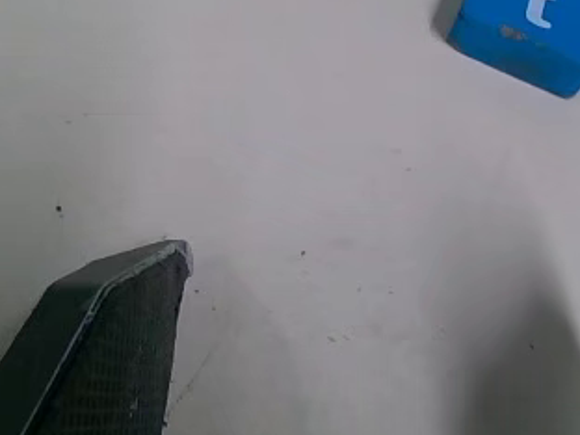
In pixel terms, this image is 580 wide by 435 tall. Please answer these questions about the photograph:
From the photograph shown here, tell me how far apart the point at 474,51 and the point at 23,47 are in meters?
0.092

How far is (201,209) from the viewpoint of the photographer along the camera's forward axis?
12.0cm

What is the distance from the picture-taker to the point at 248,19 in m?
0.153

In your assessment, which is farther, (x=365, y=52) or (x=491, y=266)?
(x=365, y=52)

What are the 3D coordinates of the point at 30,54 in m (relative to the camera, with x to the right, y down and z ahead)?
(-0.046, -0.029, 0.131)

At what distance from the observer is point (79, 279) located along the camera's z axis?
0.276ft

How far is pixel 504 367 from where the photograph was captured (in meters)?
0.116

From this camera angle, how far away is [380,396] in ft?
0.354

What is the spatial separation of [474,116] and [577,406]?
6.5cm

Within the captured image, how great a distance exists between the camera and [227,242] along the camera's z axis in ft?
0.385

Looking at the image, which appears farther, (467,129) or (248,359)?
(467,129)

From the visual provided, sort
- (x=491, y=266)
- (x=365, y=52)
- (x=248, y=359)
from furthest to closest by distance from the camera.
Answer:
(x=365, y=52) → (x=491, y=266) → (x=248, y=359)

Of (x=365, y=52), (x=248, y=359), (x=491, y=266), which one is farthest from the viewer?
(x=365, y=52)

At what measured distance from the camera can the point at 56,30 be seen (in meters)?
0.136

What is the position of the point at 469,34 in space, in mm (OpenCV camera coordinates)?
(38, -39, 155)

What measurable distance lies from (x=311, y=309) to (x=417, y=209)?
3.1 cm

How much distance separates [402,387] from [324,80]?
66mm

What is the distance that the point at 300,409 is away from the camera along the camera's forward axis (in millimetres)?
104

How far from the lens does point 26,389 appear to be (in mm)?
64

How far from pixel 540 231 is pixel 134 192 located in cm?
7.5

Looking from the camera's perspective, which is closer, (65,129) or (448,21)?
(65,129)

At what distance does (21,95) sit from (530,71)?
0.102m

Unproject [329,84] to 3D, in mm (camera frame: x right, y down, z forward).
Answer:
(8, -27, 147)
